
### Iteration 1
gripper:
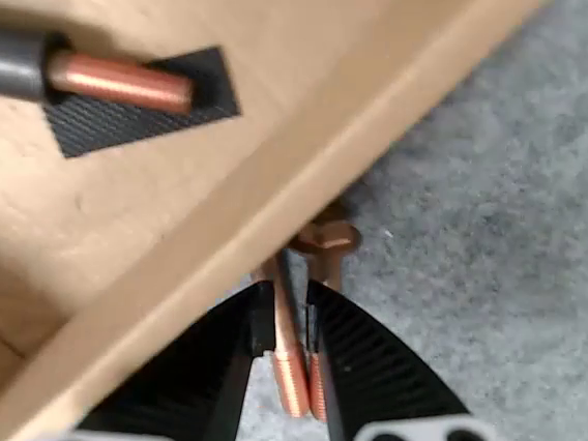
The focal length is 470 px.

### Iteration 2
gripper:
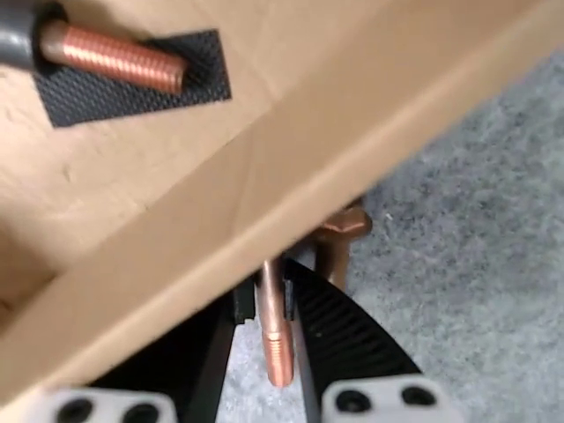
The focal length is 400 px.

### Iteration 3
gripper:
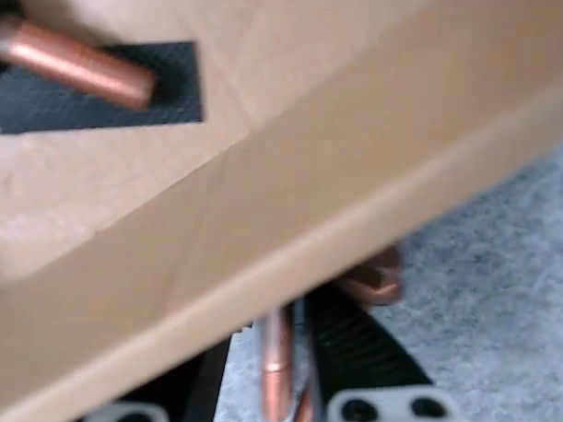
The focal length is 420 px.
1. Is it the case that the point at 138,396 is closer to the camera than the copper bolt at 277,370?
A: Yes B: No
A
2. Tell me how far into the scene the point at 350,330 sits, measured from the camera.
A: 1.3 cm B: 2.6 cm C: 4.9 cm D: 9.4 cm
D
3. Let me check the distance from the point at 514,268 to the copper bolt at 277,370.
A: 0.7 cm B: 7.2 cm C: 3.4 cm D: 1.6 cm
B
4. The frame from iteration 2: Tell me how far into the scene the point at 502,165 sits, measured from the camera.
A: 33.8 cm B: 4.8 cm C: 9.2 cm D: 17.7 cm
C
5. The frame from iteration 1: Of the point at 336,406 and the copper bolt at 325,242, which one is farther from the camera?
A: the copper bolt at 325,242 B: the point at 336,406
A
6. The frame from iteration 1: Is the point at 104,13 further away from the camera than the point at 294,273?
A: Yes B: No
B
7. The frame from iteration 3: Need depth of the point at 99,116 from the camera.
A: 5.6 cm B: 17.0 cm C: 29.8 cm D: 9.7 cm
D
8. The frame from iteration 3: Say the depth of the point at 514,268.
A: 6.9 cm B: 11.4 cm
B
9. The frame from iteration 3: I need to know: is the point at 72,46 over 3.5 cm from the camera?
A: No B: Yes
B
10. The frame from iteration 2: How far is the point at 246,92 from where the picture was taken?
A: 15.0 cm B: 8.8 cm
B
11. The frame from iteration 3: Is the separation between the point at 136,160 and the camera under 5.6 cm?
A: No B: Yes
A
